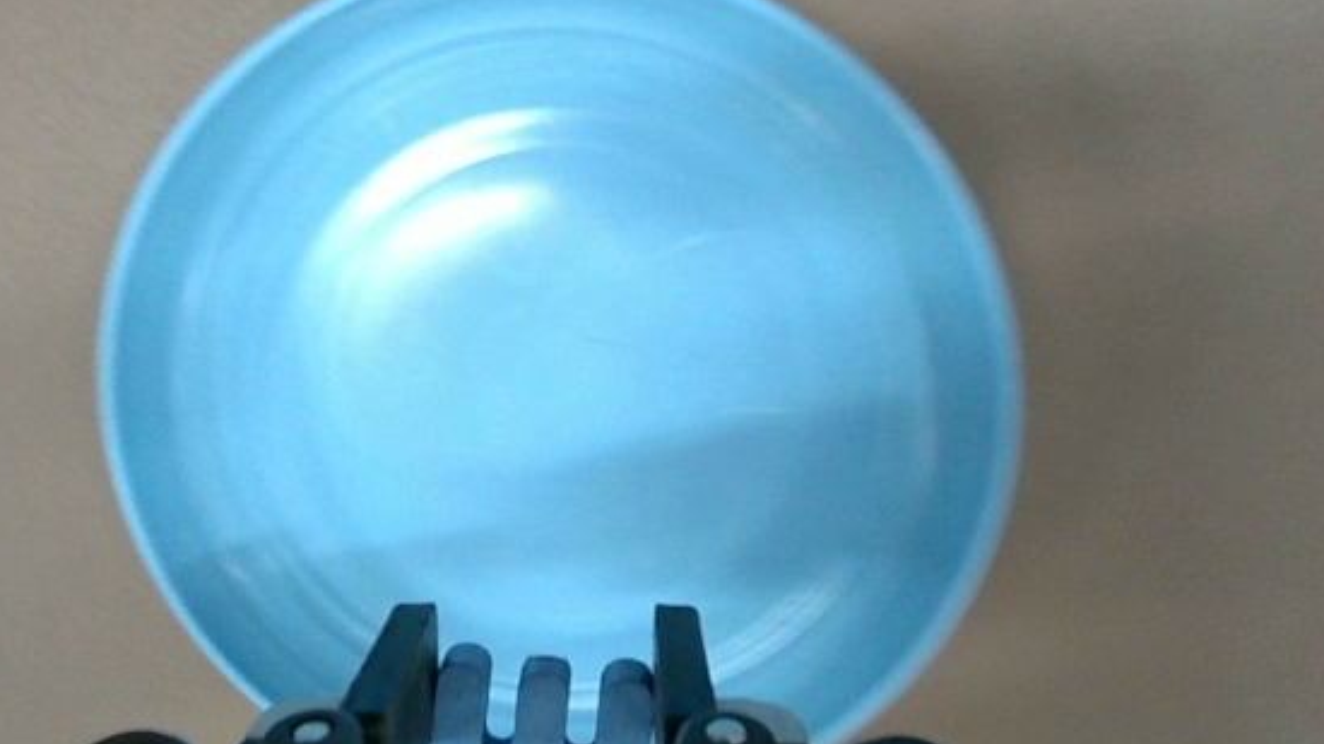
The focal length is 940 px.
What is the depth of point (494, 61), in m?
0.202
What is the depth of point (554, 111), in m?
0.206
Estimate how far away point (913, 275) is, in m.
0.200
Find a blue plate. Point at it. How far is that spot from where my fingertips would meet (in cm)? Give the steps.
Where the fingertips would meet: at (541, 690), depth ~ 16.4 cm
Blue plate: at (552, 297), depth ~ 21.7 cm
Forward = object depth - fingertip depth = 21.7 - 16.4 = 5.3 cm
Right of the fingertips ~ -0.1 cm
Down from the fingertips ~ -7.2 cm
Distance = sqrt(forward**2 + right**2 + down**2) = sqrt(5.3**2 + (-0.1)**2 + (-7.2)**2) = 8.9 cm
